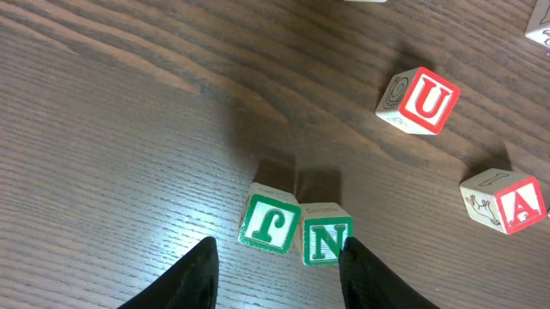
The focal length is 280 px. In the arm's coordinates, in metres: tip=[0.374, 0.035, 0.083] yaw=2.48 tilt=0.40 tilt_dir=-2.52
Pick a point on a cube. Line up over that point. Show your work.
Cube: at (270, 217)
Where the gripper would land: (261, 207)
Error right in the image ≈ 0.005 m
Error up in the image ≈ -0.006 m
Image right, in the arm's axes = (cos(yaw), sin(yaw)) = (cos(2.48), sin(2.48)) = (-0.789, 0.614)
Image up, in the arm's axes = (-sin(yaw), cos(yaw)) = (-0.614, -0.789)
Move = error right × image right + error up × image up = 0.005 × (-0.789, 0.614) + (-0.006) × (-0.614, -0.789) = (0.000, 0.008) m
New position = tip + move = (0.374, 0.035) + (0.000, 0.008) = (0.374, 0.043) m
Length of the move = √(0.000² + 0.008²) = 0.008 m
Lined up already (within 0.02 m)? 0.008 < 0.02, so yes
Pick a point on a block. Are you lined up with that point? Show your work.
Block: at (421, 97)
Where the gripper would land: (261, 207)
Error right in the image ≈ 0.092 m
Error up in the image ≈ 0.063 m
Image right, in the arm's axes = (cos(yaw), sin(yaw)) = (cos(2.48), sin(2.48)) = (-0.789, 0.614)
Image up, in the arm's axes = (-sin(yaw), cos(yaw)) = (-0.614, -0.789)
Move = error right × image right + error up × image up = 0.092 × (-0.789, 0.614) + 0.063 × (-0.614, -0.789) = (-0.111, 0.007) m
New position = tip + move = (0.374, 0.035) + (-0.111, 0.007) = (0.263, 0.042) m
Length of the move = √((-0.111)² + 0.007²) = 0.111 m
Lined up (within 0.02 m)? 0.111 ≥ 0.02, so no
